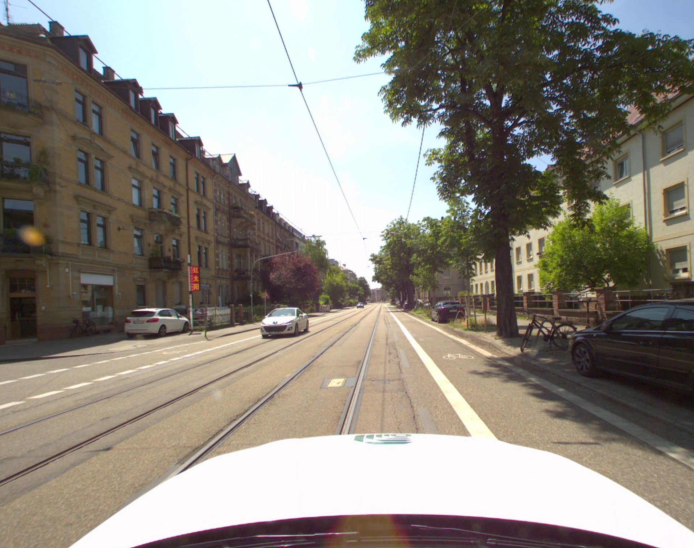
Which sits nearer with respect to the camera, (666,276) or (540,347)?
(540,347)

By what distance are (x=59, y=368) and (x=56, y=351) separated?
6316mm

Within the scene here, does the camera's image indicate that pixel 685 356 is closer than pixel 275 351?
Yes

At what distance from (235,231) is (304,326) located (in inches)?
1144

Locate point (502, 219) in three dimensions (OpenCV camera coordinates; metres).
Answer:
(5.25, -1.79, 11.57)

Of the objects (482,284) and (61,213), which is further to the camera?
(482,284)

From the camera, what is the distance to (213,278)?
3800 centimetres

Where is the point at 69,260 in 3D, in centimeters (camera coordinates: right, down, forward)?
(-1537, -66, 2133)

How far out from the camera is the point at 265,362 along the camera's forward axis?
8.91 m

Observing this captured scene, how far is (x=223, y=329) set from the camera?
2257 centimetres

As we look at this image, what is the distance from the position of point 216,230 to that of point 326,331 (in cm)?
2659

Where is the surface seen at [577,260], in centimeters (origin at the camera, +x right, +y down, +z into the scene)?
(1241, -73, 1794)

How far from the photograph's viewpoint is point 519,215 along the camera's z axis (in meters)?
10.7

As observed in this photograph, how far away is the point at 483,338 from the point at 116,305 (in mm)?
23604

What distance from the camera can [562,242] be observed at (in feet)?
60.5

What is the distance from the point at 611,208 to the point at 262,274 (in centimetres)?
3912

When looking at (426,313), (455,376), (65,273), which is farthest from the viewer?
(426,313)

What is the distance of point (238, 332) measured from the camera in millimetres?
20229

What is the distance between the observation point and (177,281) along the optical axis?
32233 mm

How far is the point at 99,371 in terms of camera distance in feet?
29.3

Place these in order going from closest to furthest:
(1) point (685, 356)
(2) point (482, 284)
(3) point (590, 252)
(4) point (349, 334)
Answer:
(1) point (685, 356) → (4) point (349, 334) → (3) point (590, 252) → (2) point (482, 284)

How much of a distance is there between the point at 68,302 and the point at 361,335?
56.3ft

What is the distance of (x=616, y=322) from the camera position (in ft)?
17.5
